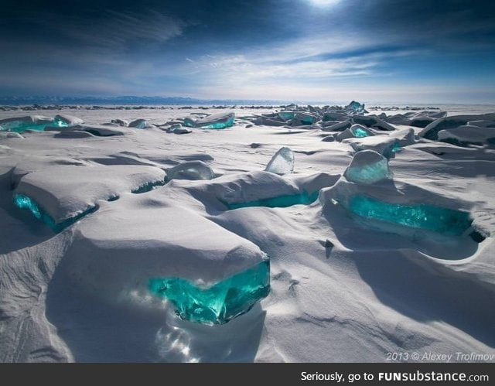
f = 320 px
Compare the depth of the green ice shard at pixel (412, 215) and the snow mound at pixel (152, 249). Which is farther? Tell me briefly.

That's the green ice shard.

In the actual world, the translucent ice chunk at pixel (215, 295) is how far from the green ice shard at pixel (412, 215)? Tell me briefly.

It's about 1.68 meters.

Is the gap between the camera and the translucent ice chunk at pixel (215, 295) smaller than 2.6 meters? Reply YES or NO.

YES

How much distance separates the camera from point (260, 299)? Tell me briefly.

Estimated at 1.63 meters.

